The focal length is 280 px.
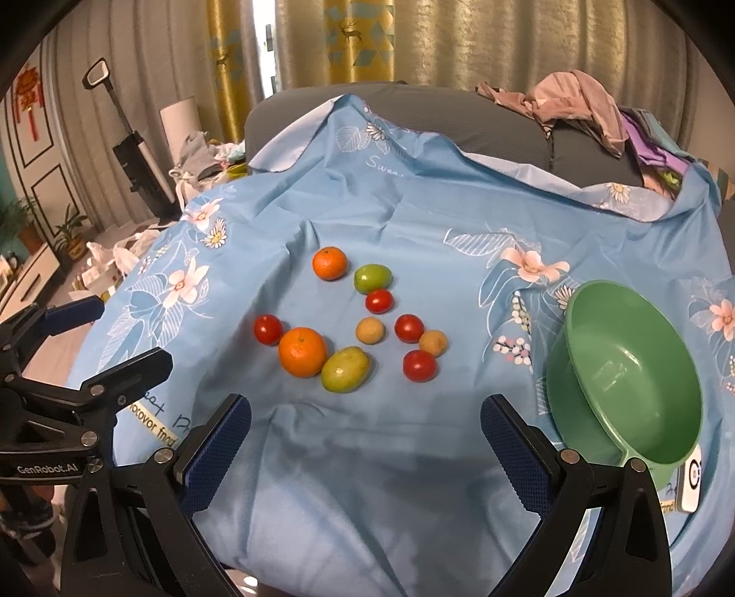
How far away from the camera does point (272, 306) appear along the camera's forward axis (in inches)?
11.97

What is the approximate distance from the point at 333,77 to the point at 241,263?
0.92 meters

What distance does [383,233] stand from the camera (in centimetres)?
36.4

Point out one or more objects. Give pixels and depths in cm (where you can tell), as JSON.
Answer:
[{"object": "empty green bowl", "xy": [630, 368]}, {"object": "green mango", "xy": [345, 370], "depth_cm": 22.8}]

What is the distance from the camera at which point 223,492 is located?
170 mm

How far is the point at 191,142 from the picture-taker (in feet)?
1.87

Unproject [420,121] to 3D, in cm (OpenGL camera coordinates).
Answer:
(11.4, 40.9, -49.1)

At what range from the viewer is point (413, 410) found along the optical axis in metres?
0.23

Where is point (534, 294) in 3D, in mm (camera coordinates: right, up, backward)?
(196, 24, -289)

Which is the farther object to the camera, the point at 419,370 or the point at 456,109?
the point at 456,109

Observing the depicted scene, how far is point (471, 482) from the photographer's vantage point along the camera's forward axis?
6.86 inches

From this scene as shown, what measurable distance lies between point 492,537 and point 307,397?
19.6cm

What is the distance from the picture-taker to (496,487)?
16.4cm

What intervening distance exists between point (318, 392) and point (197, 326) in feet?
0.58

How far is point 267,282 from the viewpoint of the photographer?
0.30 metres

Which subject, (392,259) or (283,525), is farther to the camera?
(392,259)

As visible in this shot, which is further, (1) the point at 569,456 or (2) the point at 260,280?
(2) the point at 260,280

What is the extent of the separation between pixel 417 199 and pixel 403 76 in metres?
0.71
